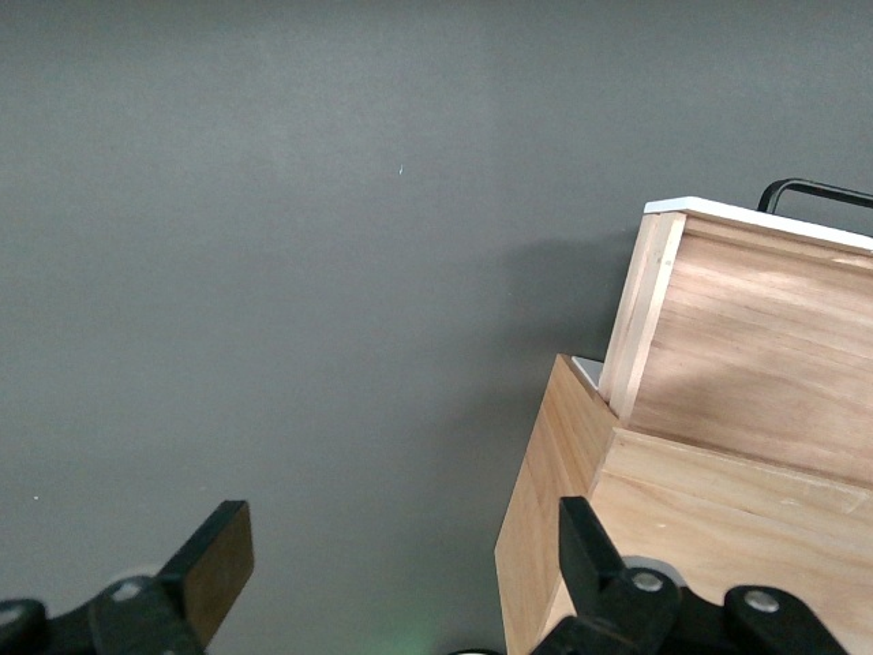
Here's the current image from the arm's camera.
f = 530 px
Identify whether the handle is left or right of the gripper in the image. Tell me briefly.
From what I can see, right.
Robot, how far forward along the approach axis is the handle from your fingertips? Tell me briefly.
Around 9.4 inches to go.
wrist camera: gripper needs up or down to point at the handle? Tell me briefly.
Up, in the image.
